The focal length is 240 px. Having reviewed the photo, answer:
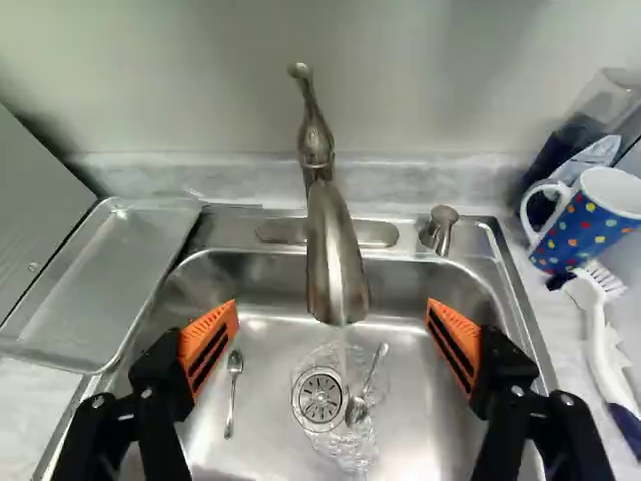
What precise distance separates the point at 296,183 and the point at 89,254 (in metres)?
0.425

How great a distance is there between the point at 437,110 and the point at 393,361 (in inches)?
18.45

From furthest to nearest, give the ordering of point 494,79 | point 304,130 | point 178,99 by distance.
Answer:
point 178,99 → point 494,79 → point 304,130

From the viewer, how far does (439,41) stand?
291 millimetres

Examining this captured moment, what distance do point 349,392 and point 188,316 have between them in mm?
353

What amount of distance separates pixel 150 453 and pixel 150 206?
557 millimetres

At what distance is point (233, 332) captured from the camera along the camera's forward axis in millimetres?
177

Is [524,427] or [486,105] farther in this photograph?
[486,105]

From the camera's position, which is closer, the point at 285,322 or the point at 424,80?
the point at 424,80

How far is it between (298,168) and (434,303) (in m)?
0.355

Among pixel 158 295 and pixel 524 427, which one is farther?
pixel 158 295

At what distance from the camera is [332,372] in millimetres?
508

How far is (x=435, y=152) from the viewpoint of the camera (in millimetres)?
414

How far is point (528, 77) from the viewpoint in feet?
1.005

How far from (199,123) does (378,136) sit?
307 mm

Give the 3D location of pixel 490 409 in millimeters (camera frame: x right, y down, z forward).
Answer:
(73, 72, 107)

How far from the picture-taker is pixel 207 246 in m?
0.449

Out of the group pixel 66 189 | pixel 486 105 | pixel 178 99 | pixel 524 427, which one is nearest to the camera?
pixel 524 427

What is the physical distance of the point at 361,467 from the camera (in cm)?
42.3

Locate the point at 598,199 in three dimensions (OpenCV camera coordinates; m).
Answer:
(0.311, -0.059, 0.268)

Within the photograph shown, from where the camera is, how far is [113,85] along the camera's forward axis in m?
0.364

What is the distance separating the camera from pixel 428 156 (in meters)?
0.413

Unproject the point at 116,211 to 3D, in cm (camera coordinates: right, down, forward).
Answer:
(-46.0, -8.4, 51.0)
